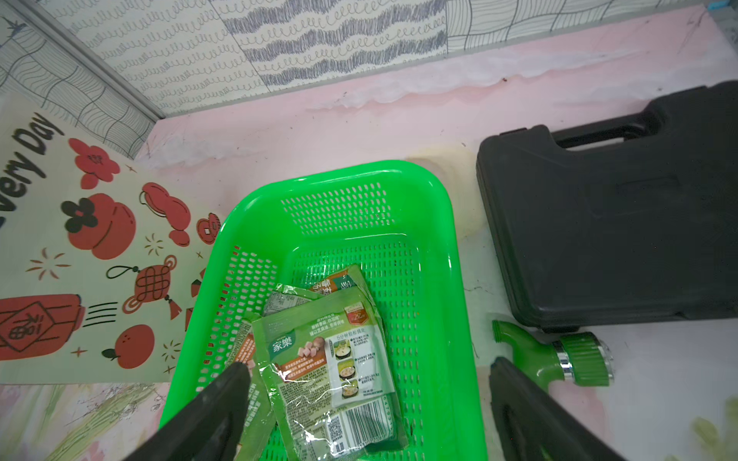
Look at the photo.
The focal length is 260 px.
- the basket @ (439, 259) distance from fingertips: 14.6 cm
- the black case @ (599, 219)/the condiment packets @ (331, 360) closer to jaws: The condiment packets
- the bag @ (80, 247) approach depth from the jaw tips: 11.6 cm
- fingertip-to-bag @ (80, 247) lateral offset: Left by 23.5 cm
